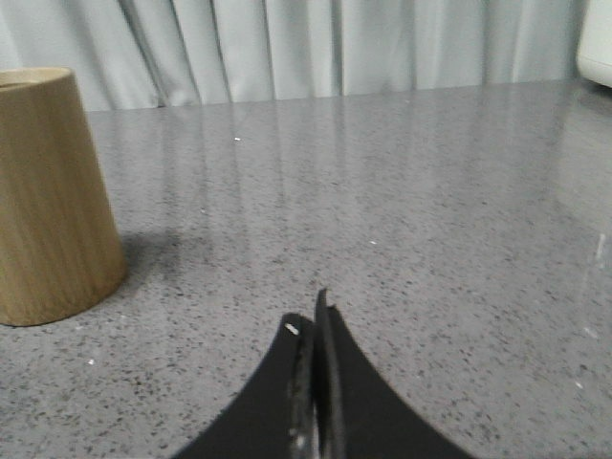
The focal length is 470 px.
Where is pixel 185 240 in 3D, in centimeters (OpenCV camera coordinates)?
(-8.7, 1.6, 34.7)

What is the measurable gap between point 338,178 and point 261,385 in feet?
1.184

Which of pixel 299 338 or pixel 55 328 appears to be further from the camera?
pixel 55 328

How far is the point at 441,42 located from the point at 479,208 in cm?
43.8

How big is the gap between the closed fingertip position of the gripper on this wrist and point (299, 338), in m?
0.021

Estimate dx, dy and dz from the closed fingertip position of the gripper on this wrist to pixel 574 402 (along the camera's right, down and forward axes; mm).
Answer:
(108, 43, 78)

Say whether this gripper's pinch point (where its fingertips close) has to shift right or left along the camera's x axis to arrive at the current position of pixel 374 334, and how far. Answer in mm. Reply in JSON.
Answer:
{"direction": "right", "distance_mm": 33}

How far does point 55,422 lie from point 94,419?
0.67 inches

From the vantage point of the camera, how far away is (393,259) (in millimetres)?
302

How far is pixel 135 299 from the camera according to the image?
285mm

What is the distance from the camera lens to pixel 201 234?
1.164 ft

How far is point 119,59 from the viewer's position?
0.738 m

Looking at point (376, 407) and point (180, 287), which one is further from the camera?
point (180, 287)

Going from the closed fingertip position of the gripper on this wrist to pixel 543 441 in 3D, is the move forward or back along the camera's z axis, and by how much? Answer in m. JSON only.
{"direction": "forward", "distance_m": 0.063}

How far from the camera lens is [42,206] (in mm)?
245

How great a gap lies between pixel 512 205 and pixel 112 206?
0.331 meters

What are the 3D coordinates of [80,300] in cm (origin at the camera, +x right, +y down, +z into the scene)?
(-12.9, 4.8, 27.5)

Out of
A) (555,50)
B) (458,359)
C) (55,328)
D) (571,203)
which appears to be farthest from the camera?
(555,50)

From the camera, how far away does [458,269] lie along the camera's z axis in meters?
0.286

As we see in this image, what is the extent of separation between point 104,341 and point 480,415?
7.36 inches

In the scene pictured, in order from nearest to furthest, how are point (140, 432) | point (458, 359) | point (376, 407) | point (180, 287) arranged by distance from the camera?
1. point (376, 407)
2. point (140, 432)
3. point (458, 359)
4. point (180, 287)

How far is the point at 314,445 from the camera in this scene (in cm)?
11.0

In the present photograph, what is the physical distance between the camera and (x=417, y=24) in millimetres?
706

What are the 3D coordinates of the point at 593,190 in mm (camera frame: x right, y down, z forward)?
(225, -22, 369)

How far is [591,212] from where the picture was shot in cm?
33.7

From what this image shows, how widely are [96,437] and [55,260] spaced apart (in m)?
0.104

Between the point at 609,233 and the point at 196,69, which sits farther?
the point at 196,69
